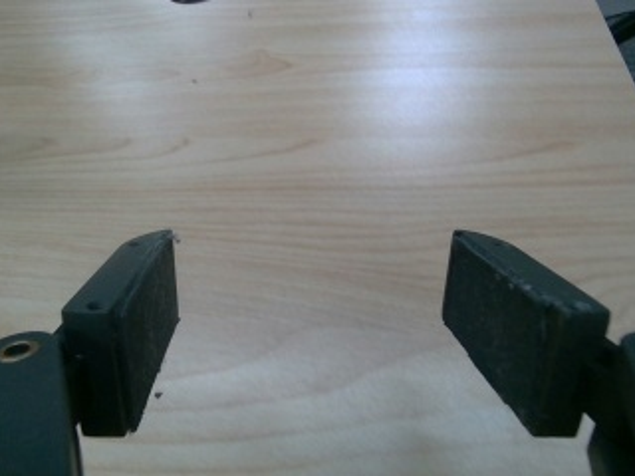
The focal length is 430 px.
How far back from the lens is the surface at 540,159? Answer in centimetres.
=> 19.6cm, roughly.
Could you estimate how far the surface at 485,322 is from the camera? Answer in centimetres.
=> Estimated at 9.1cm.
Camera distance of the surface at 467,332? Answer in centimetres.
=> Close to 9.8cm.
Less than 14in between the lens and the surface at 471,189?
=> Yes.
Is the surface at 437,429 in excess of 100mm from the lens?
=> Yes.
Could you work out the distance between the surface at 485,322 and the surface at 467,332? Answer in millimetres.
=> It comes to 8mm.
